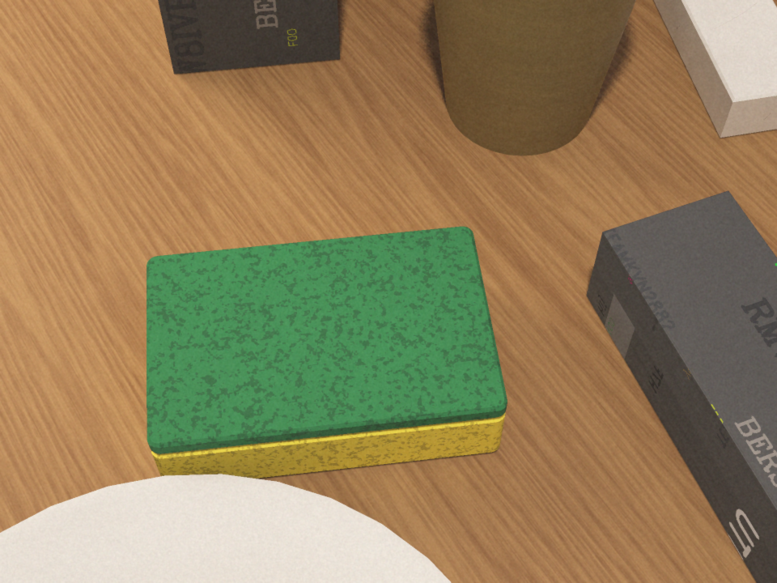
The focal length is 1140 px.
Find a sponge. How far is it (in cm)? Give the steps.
Position in the image: (320, 355)
Edge pixels: (146, 372), (494, 339)
Apparent span = √((494 - 146)² + (372 - 339)²) = 350 px
Real span ≈ 10.6 cm
Depth = focal length × real span / apparent span = 1140 × 10.6 / 350 = 34.5 cm
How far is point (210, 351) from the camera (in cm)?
34.5
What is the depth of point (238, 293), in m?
0.356
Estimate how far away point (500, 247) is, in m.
0.404
